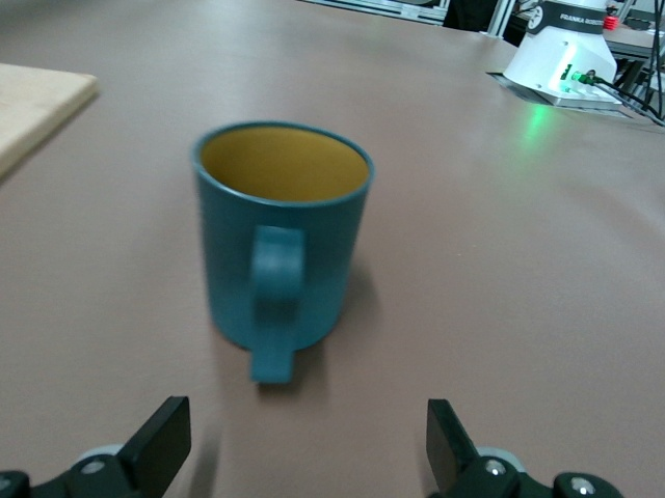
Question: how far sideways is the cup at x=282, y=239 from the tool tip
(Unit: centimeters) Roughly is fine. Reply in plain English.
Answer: The left/right displacement of the cup at x=282, y=239 relative to the tool tip is 1 cm left.

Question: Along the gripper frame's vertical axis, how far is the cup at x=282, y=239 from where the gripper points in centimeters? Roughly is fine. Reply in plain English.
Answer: Aligning the fingers with the cup at x=282, y=239, as seen in the wrist camera, takes a vertical move of 7 cm up.

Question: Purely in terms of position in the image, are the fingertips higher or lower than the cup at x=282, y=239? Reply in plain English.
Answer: The fingertips are lower in the image.

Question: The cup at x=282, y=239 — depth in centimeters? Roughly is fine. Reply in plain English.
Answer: The cup at x=282, y=239 sits 15 cm from the camera.

